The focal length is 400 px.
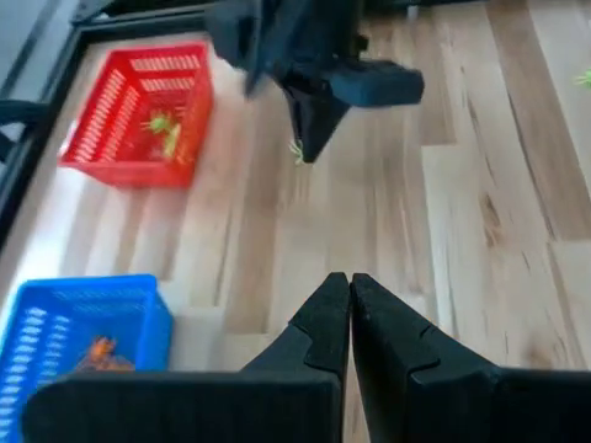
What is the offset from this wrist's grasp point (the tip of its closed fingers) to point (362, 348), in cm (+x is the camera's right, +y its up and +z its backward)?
(-0.1, -0.7, 2.5)

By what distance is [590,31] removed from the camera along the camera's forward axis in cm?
39.7

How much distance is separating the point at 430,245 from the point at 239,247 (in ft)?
0.539

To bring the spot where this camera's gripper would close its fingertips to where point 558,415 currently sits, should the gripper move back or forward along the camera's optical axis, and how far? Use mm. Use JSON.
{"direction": "back", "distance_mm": 74}

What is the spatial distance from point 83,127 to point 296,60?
0.758ft

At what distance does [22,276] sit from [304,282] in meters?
0.271

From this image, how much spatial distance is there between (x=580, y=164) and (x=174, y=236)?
368 mm

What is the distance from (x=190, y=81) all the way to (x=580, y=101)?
1.296 ft

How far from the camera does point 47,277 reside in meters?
0.381

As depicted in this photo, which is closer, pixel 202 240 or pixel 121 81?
pixel 202 240

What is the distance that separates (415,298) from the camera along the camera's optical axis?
306 mm

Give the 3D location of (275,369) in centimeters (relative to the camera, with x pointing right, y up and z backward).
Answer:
(-0.3, -2.2, -5.8)

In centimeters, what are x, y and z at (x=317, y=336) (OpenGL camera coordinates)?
(0.4, -2.0, -6.9)

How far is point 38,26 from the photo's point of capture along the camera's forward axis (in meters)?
2.191

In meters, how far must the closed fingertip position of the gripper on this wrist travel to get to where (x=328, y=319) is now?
0.034

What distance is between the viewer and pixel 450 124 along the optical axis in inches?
14.82

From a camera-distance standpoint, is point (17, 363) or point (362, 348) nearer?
point (362, 348)

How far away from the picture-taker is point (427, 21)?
44.8cm

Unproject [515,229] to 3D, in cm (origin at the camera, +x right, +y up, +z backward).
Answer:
(18.0, -0.7, -31.6)

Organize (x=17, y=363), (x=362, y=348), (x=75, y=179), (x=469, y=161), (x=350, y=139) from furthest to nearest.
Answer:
(x=75, y=179)
(x=350, y=139)
(x=469, y=161)
(x=17, y=363)
(x=362, y=348)

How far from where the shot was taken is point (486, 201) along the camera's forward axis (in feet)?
1.091

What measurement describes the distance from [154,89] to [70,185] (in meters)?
0.139

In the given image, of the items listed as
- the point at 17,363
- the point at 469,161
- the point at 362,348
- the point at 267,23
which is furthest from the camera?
the point at 469,161

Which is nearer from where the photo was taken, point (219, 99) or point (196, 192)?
point (196, 192)

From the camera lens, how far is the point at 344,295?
3.44 inches

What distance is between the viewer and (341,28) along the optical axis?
27.2cm

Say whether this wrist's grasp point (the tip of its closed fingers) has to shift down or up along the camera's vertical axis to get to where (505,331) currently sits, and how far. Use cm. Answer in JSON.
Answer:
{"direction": "down", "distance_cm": 6.1}
